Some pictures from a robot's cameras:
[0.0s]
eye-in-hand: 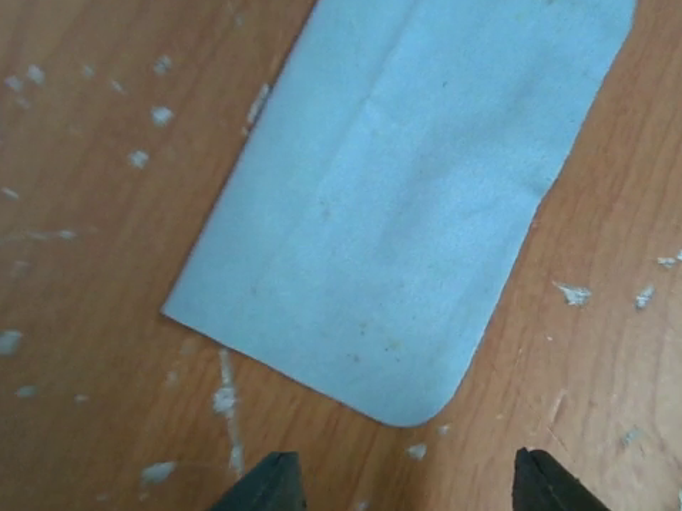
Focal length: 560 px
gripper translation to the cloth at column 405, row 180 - Left 0.1 cm, up 3.7 cm and forward 6.3 cm
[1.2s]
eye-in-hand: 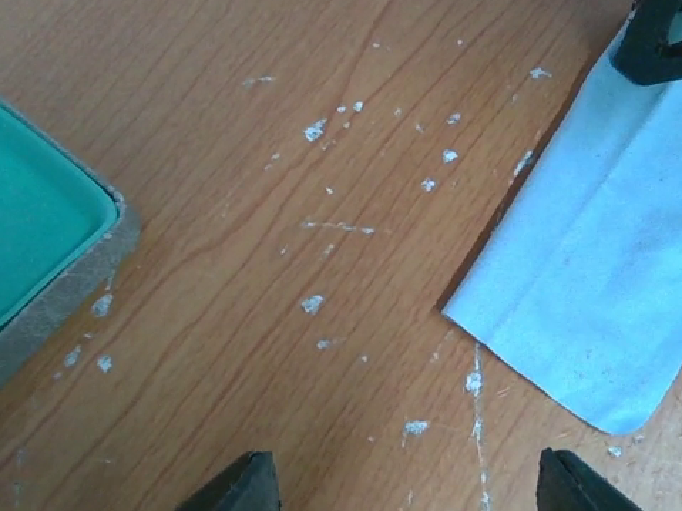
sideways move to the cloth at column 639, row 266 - Right 7.3 cm
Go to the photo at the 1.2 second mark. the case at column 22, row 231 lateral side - Left
